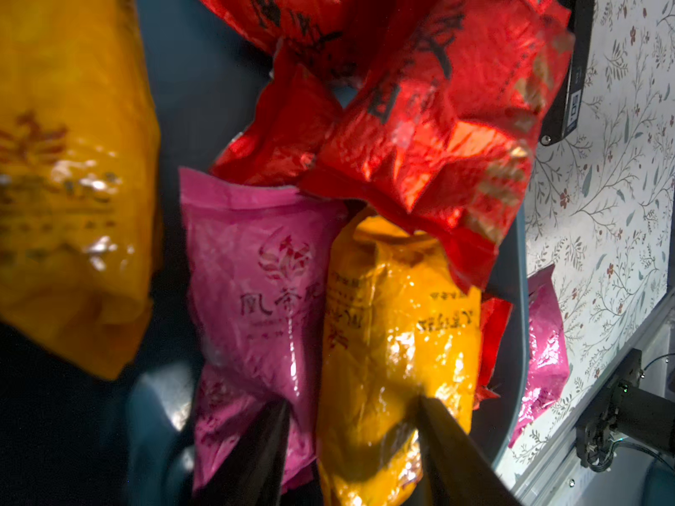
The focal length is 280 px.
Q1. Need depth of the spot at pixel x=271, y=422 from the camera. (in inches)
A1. 3.2 inches

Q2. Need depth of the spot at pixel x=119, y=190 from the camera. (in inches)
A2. 2.2 inches

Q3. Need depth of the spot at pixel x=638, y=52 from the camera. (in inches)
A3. 12.2 inches

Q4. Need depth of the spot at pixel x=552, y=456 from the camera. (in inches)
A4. 12.5 inches

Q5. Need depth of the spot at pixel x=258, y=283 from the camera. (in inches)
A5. 3.3 inches

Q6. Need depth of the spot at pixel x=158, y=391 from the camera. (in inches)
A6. 4.5 inches

